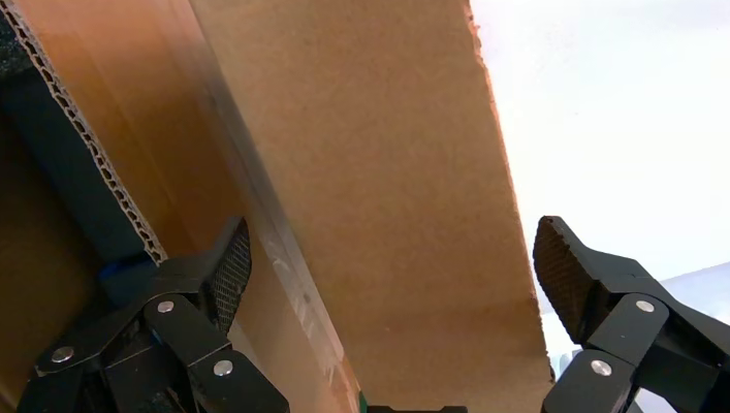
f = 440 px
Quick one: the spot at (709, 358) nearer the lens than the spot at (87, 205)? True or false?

true

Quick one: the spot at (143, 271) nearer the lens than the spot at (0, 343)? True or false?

false

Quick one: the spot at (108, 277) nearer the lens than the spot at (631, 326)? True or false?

false

